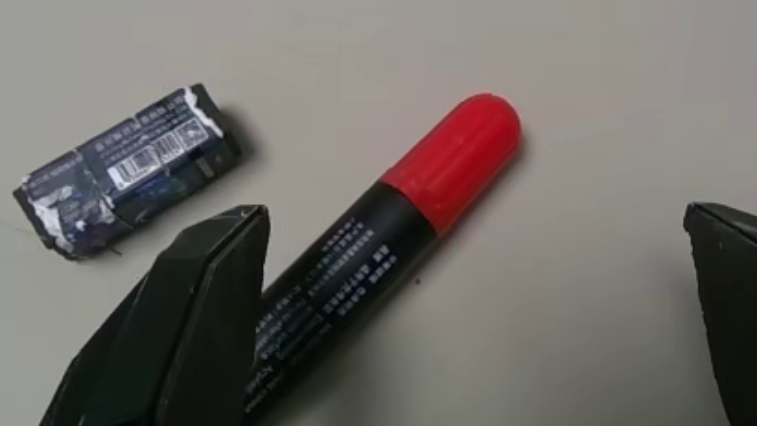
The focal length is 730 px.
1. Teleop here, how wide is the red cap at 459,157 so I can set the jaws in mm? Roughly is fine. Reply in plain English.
Maybe 16 millimetres.
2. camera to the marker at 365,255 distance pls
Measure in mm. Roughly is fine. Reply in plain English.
143 millimetres from the camera.
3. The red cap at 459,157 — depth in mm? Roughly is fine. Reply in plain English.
Around 152 millimetres.
